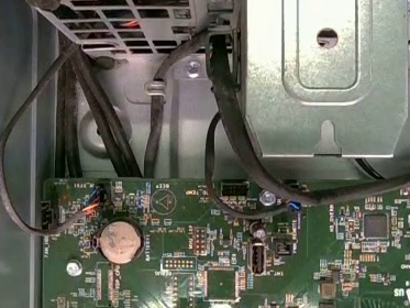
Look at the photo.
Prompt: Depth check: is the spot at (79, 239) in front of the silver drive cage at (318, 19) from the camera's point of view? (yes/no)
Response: no

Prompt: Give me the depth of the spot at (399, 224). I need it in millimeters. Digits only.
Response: 210

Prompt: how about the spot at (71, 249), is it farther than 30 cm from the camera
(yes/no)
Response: no

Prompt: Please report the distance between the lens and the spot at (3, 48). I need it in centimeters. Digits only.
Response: 18.0

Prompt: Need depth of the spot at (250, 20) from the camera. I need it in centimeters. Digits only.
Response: 13.1

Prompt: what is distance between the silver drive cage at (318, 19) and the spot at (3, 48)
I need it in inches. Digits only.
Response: 5.0

